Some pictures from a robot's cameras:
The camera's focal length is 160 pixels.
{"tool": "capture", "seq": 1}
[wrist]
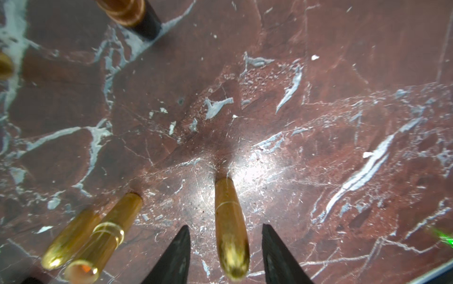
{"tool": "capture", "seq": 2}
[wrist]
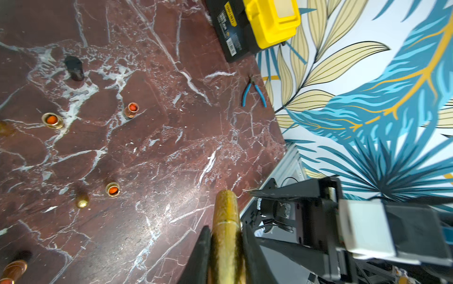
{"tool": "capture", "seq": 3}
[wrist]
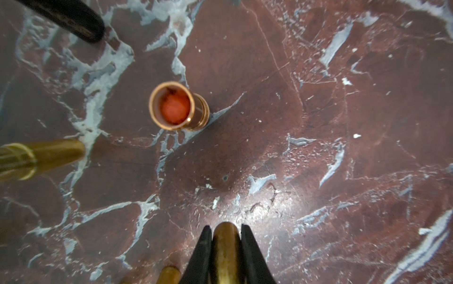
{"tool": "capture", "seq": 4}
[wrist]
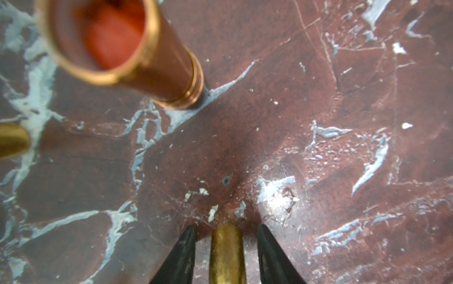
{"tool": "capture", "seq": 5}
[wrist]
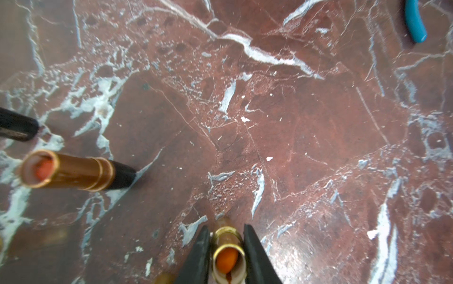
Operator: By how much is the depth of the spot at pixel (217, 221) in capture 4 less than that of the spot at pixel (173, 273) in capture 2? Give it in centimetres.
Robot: 26 cm
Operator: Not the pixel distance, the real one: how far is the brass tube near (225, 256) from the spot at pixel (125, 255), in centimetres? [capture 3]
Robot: Approximately 11 cm
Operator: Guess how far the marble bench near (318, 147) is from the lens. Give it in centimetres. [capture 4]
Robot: Approximately 9 cm
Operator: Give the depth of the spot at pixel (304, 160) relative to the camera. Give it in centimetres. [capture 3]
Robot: Approximately 13 cm
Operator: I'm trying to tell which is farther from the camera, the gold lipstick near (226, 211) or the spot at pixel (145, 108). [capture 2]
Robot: The spot at pixel (145, 108)
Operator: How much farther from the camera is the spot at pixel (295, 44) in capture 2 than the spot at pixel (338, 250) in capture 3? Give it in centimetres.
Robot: 40 cm
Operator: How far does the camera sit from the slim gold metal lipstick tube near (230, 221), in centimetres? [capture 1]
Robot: Approximately 9 cm
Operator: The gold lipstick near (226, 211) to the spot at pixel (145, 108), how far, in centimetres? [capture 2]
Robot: Approximately 32 cm
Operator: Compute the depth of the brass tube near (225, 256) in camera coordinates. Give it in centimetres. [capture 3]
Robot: Approximately 7 cm
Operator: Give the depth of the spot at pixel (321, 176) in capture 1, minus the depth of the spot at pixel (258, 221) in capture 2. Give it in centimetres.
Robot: -37 cm
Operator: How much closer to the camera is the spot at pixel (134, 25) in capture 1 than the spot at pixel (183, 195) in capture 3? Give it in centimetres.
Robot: 4 cm
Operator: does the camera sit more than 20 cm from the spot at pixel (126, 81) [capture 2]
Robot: Yes
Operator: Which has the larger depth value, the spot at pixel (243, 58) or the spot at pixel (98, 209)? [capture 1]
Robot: The spot at pixel (98, 209)
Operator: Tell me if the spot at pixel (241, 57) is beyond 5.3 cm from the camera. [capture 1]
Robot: Yes
